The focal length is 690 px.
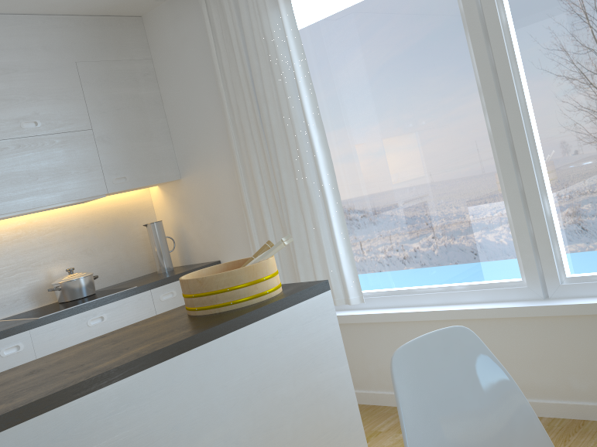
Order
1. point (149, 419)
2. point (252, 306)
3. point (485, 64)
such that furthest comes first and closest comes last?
point (485, 64), point (252, 306), point (149, 419)

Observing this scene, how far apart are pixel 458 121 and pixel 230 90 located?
1445 mm

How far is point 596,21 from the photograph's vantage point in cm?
289

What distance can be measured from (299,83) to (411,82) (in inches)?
24.9

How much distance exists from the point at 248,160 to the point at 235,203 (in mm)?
365

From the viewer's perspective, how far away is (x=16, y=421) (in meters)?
1.70

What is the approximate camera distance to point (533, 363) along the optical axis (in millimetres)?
3283

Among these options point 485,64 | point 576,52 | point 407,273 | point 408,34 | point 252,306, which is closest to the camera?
point 252,306

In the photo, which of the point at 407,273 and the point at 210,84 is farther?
the point at 210,84

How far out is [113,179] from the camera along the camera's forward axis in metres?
4.31

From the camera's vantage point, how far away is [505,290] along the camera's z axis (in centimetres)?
336

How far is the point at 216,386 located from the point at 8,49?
8.90 feet

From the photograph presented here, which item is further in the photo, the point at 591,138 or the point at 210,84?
the point at 210,84

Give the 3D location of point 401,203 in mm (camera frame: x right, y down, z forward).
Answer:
(548, -106, 3687)

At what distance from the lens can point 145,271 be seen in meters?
4.86

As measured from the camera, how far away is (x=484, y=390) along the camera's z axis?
1730 mm

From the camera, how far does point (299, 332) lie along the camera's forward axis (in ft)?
8.13

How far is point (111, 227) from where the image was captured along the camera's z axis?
4.69 metres

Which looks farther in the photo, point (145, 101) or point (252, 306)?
point (145, 101)

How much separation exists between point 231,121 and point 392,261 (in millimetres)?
1312

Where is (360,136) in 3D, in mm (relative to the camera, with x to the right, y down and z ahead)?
(338, -478, 3771)

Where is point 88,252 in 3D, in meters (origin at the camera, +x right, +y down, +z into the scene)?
(-1.41, 0.20, 4.54)

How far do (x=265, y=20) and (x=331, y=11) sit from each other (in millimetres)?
376
